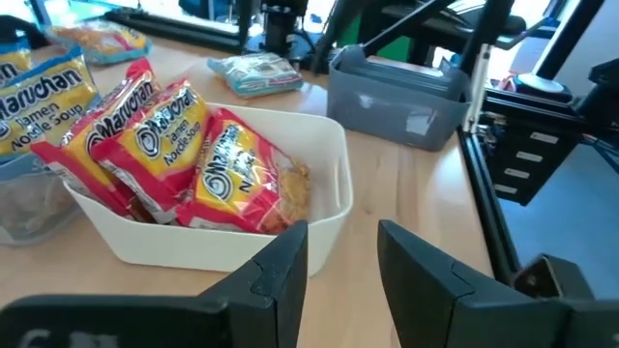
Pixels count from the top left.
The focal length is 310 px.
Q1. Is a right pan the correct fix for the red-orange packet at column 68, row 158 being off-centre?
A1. no

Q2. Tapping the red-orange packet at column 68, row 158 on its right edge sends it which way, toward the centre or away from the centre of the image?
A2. away from the centre

